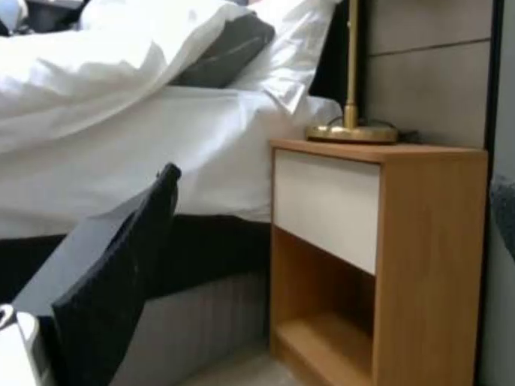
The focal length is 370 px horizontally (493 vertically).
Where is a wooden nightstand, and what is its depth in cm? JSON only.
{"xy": [379, 224], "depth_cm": 61.2}
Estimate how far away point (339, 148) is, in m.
0.67
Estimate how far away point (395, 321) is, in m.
0.65
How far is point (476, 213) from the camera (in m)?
0.76
